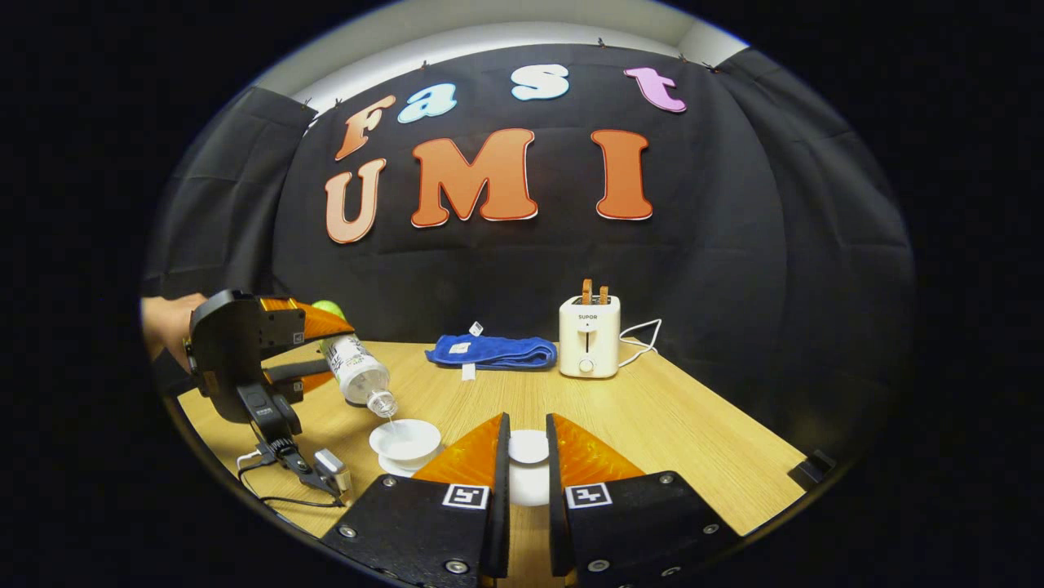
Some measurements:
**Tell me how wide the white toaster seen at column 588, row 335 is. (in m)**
0.114 meters

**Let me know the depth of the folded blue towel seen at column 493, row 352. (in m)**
0.602 meters

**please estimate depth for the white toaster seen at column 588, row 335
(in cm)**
46.5 centimeters

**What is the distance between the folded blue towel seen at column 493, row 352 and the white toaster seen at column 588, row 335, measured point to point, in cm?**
24.5 centimeters

